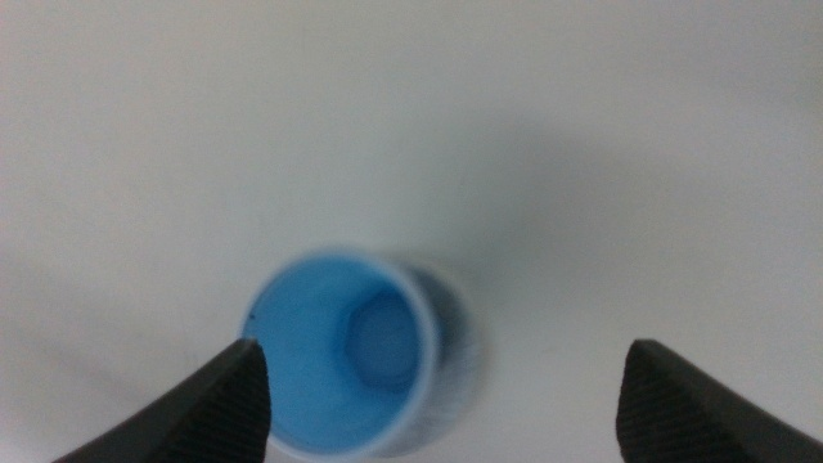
The fingertips would draw level with the cup after a forward move of 13.6 cm.
Measured left/right from the fingertips, the cup sits 2.9 cm to the left.
